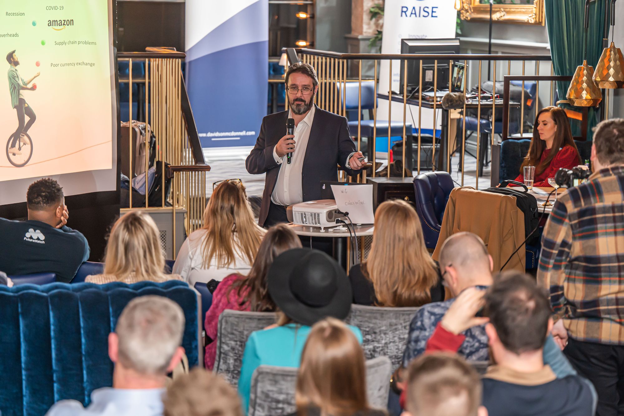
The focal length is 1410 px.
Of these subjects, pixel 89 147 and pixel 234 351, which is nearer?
pixel 234 351

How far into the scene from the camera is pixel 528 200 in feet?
26.7

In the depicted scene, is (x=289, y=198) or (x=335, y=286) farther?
(x=289, y=198)

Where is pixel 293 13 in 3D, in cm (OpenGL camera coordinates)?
(-30, 311, -2264)

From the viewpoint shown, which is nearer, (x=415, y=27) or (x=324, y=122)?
(x=324, y=122)

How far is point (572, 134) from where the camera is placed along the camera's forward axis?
12.4 metres

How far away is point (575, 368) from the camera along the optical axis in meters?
5.15

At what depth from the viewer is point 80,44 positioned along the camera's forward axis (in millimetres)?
9403

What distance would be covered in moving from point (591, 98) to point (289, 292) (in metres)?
6.64

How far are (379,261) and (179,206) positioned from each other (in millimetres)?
5431

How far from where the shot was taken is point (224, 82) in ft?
56.1

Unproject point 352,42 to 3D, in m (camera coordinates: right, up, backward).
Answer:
(0.64, 2.61, -22.27)

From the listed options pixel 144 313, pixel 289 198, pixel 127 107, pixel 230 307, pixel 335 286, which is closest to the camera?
pixel 144 313

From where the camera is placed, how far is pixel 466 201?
27.5 feet

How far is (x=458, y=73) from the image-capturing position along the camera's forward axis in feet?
52.2

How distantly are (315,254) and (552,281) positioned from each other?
4.03 feet

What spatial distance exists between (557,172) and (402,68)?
8147mm

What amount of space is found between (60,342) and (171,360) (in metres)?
1.68

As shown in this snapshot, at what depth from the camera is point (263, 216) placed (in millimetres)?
8676

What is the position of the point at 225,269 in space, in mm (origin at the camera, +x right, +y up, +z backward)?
(-394, -280, -6430)

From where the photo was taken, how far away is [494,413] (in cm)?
339

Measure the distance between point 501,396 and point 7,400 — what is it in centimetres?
221

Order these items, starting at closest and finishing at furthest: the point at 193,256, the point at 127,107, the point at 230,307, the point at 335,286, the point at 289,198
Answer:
1. the point at 335,286
2. the point at 230,307
3. the point at 193,256
4. the point at 289,198
5. the point at 127,107
